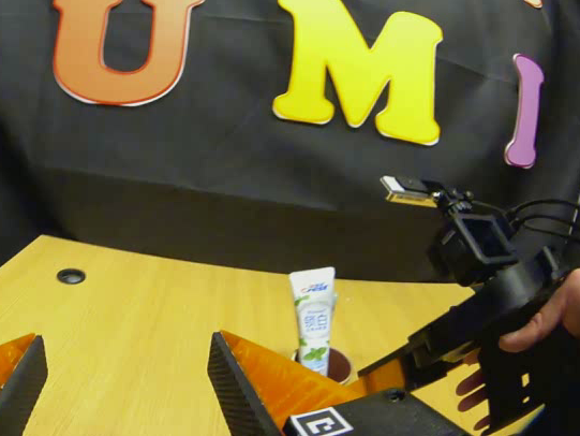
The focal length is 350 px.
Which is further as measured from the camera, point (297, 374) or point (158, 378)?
point (158, 378)

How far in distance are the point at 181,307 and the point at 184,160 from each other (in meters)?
0.291

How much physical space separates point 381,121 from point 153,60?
438mm

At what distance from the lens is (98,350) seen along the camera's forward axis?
0.353 m

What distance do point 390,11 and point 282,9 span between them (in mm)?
227

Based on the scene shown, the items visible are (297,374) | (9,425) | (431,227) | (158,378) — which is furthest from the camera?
(431,227)

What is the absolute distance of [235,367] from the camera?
116 millimetres

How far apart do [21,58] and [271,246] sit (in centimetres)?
65.3

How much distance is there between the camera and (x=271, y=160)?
0.618m

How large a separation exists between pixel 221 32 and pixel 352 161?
1.158 feet

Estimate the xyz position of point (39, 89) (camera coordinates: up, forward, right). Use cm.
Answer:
(28.3, 47.0, -44.3)

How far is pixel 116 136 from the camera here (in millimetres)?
540

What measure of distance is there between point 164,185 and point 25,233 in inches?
13.48

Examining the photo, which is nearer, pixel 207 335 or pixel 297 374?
pixel 297 374

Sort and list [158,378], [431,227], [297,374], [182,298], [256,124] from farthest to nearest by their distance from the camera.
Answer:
[431,227] > [256,124] > [182,298] > [158,378] > [297,374]

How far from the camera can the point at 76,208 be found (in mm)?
569

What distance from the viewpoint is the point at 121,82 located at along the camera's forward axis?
0.512 m

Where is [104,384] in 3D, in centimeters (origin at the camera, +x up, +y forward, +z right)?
(-22.3, 30.8, -18.7)

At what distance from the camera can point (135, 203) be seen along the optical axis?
1.940 feet

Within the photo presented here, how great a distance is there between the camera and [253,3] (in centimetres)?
51.8

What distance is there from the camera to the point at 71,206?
565 millimetres

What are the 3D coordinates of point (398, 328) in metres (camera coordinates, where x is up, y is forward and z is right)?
(-0.222, 0.601, 0.223)

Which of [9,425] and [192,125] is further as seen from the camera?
[192,125]
